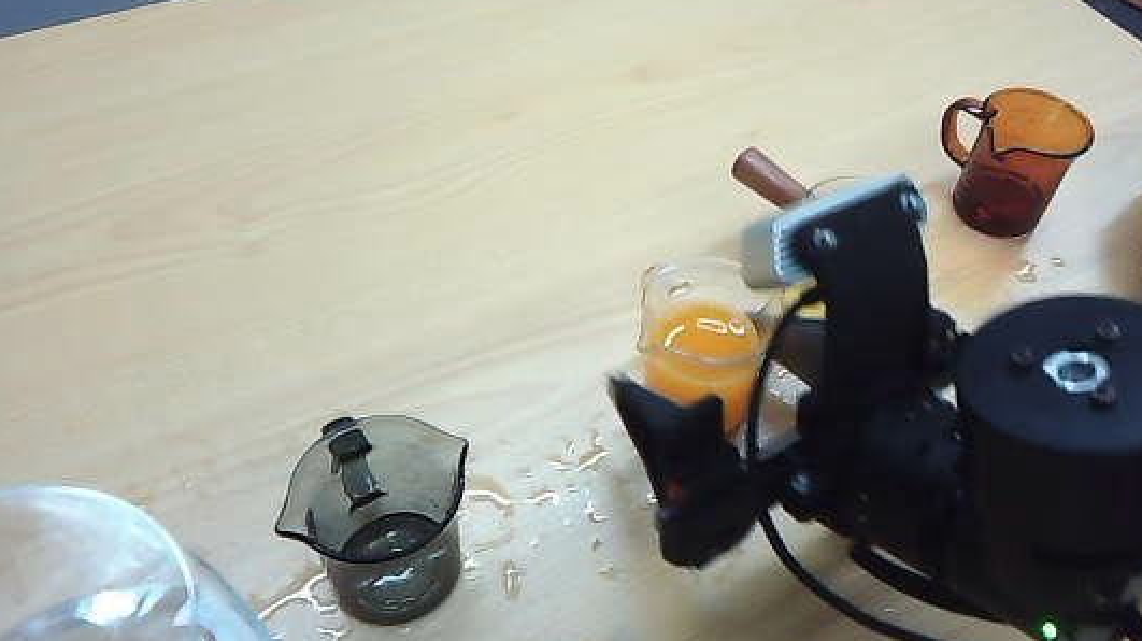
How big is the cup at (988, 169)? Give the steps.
Real span ≈ 7.7 cm
Edge pixels: (959, 212), (1042, 92)
Span in the image = √((1042 - 959)² + (212 - 92)²) = 146 px
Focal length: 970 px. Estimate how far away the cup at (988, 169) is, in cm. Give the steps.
Depth = focal length · real span / span in the image = 970 · 7.7 / 146 = 51.2 cm
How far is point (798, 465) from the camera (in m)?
0.347
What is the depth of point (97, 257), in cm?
47.4
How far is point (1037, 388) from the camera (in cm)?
25.5
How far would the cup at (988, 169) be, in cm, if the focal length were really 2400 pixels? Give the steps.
Depth = focal length · real span / span in the image = 2400 · 7.7 / 146 = 126.6 cm
